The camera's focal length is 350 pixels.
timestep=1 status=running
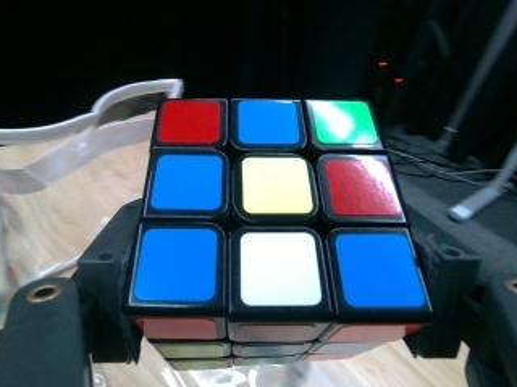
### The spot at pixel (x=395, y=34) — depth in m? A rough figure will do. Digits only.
1.7

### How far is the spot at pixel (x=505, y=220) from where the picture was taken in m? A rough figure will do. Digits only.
1.6

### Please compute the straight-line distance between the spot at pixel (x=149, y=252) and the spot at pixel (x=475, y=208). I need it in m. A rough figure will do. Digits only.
1.8

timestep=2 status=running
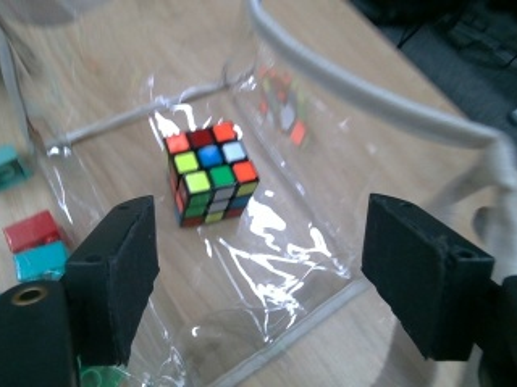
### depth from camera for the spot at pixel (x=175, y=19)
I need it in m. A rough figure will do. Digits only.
0.4

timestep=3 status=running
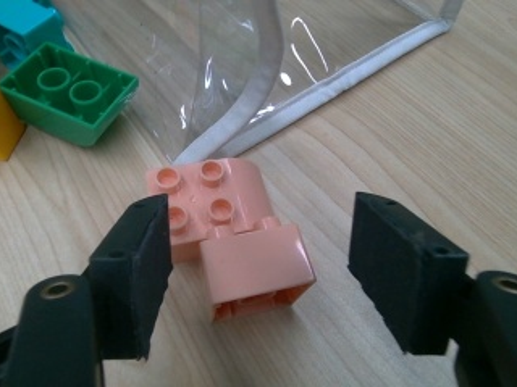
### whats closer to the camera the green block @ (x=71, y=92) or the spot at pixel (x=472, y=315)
spot at pixel (x=472, y=315)

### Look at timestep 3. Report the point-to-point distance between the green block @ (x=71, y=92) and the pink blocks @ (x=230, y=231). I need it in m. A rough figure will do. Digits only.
0.1

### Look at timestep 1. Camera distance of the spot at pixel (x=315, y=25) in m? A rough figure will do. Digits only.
1.5

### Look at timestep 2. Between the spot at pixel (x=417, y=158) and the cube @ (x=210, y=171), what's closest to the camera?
cube @ (x=210, y=171)

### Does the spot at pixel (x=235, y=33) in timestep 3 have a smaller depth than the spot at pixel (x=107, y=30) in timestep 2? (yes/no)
yes

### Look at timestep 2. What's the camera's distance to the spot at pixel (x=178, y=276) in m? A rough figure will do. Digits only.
0.3

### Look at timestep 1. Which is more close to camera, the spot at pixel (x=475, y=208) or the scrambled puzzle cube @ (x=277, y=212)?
scrambled puzzle cube @ (x=277, y=212)

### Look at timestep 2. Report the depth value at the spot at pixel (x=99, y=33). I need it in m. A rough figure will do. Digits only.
0.4

